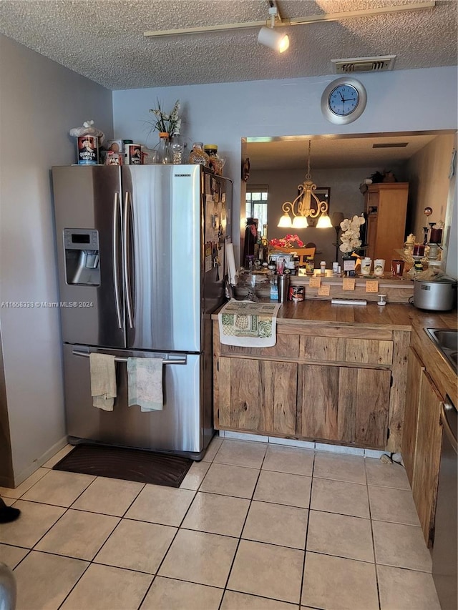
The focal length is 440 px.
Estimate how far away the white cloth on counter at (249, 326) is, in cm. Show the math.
Edge pixels: (218, 322), (276, 322)
Actual size ≈ 35.4 cm
Apparent size = 276 − 218 = 58 px
Distance from the camera = focal length × actual size / apparent size = 440 × 35.4 / 58 = 268.6 cm
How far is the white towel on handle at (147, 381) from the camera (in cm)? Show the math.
Edge pixels: (144, 357), (145, 412)
Actual size ≈ 32.8 cm
Apparent size = √((145 − 144)² + (412 − 357)²) = 55 px
Distance from the camera = focal length × actual size / apparent size = 440 × 32.8 / 55 = 262.4 cm
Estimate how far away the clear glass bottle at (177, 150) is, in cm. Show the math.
Edge pixels: (177, 133), (177, 164)
Actual size ≈ 19.4 cm
Apparent size = 164 − 133 = 31 px
Distance from the camera = focal length × actual size / apparent size = 440 × 19.4 / 31 = 275.4 cm
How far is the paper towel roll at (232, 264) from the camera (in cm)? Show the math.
Edge pixels: (228, 242), (234, 285)
Actual size ≈ 31.6 cm
Apparent size = √((234 − 228)² + (285 − 242)²) = 43 px
Distance from the camera = focal length × actual size / apparent size = 440 × 31.6 / 43 = 323.3 cm
